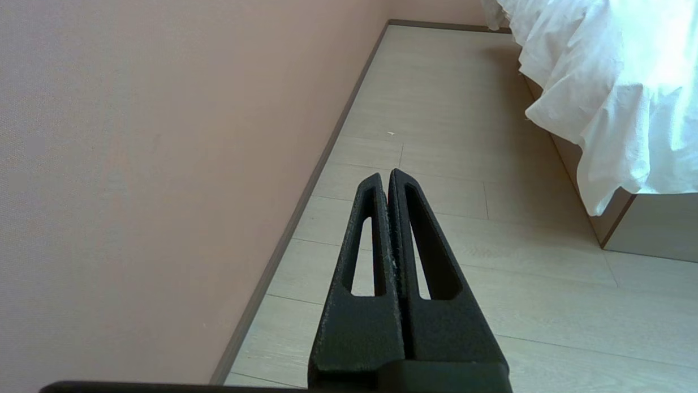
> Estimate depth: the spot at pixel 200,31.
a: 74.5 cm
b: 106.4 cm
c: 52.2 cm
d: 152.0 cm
c
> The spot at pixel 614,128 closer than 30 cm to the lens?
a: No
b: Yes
a
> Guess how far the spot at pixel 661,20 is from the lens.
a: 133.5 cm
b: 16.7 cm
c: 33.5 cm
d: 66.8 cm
d
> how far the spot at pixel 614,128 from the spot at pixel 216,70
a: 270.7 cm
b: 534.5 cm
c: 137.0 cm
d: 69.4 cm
d
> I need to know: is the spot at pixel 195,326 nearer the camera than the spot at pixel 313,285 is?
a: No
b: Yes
b
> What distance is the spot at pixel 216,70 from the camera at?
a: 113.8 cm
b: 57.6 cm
b
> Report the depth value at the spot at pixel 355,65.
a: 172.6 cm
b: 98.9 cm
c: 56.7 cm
a
